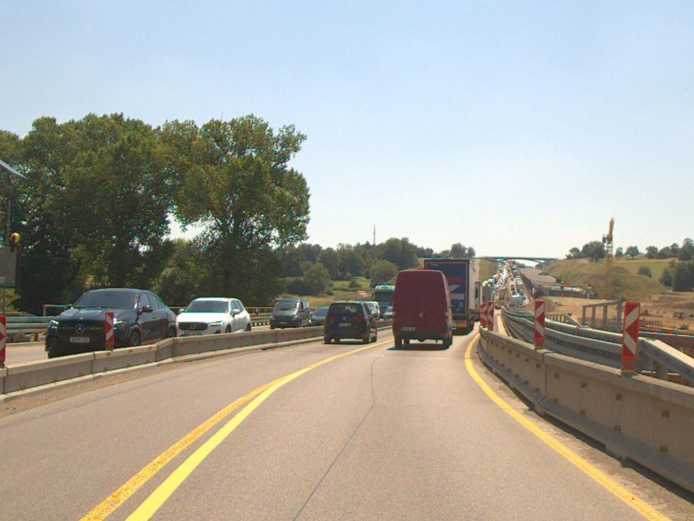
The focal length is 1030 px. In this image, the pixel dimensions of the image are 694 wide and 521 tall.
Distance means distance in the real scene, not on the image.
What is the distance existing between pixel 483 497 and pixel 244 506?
6.07ft

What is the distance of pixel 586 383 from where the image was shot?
12.0m

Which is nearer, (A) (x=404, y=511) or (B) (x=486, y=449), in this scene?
(A) (x=404, y=511)

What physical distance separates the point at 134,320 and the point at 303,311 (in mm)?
45750

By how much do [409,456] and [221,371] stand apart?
12.5m

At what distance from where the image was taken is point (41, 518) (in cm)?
713

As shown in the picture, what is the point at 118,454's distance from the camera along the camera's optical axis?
9.83 metres

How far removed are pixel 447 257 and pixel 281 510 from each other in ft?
168

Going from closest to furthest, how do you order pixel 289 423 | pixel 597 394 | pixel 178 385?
1. pixel 597 394
2. pixel 289 423
3. pixel 178 385

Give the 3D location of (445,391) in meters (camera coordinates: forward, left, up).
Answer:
(17.52, -1.69, -2.11)

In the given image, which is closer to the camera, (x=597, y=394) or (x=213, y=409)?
(x=597, y=394)

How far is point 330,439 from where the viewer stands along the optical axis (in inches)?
439

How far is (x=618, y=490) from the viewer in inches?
330

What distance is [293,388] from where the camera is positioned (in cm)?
1770

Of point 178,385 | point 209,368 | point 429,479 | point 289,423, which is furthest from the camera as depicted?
point 209,368

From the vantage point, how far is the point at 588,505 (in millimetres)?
7815

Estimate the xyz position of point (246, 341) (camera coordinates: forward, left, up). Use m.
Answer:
(31.03, 3.01, -2.33)

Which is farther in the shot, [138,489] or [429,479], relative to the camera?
[429,479]

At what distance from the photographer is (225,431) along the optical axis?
11.8 m

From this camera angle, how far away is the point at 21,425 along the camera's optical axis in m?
12.2

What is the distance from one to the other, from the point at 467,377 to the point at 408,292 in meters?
14.7

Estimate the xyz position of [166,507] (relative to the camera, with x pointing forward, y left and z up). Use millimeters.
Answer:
(7411, 1304, -1696)

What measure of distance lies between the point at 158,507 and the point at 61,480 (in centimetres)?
144
